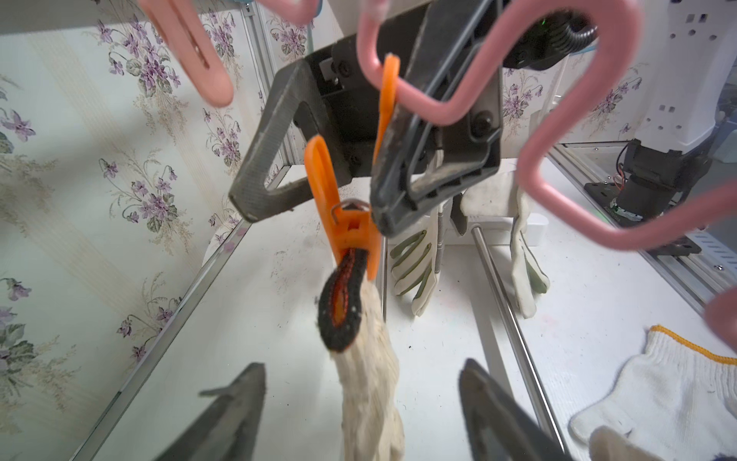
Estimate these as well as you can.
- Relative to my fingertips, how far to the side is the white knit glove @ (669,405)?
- right 30.3cm
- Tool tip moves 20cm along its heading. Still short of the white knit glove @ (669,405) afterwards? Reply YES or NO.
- NO
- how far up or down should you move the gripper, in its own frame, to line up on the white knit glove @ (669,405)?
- down 17.5cm
